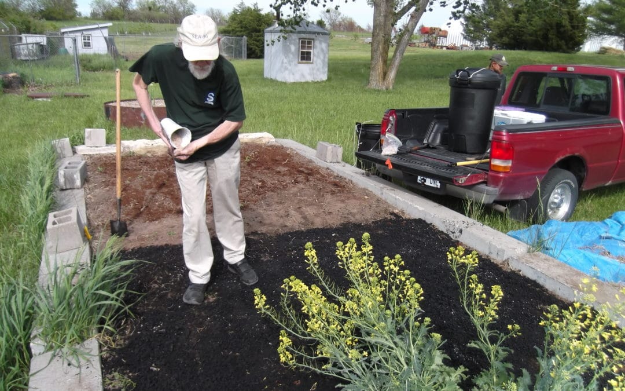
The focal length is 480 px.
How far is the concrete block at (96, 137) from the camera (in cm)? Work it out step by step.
Opposite edges: (84, 137), (106, 137)
Actual span ≈ 33.3 cm
Apparent span = 106 − 84 = 22 px
Depth = focal length × actual span ÷ apparent span = 480 × 33.3 ÷ 22 = 726.5 cm
